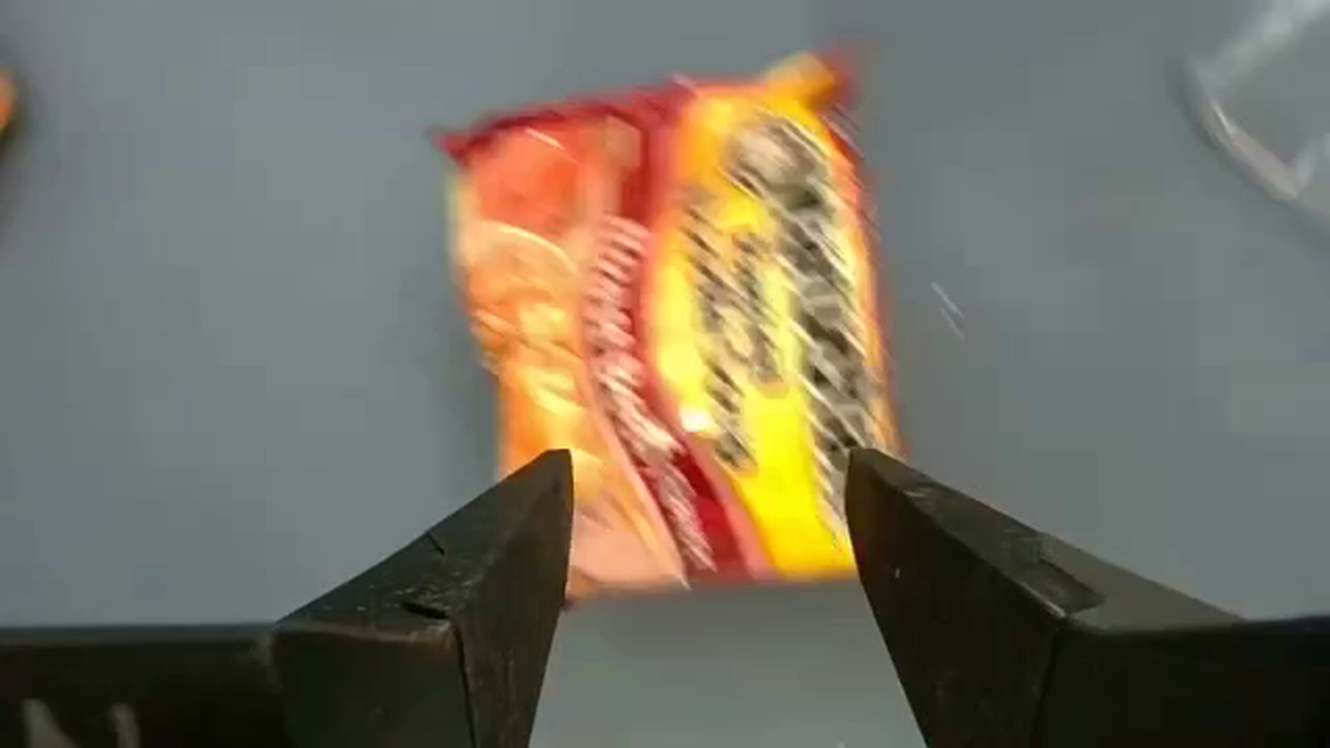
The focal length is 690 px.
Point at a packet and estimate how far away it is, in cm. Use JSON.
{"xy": [676, 312], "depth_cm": 15.5}
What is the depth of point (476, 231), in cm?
17.4
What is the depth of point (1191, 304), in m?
0.16
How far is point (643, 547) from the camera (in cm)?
15.5
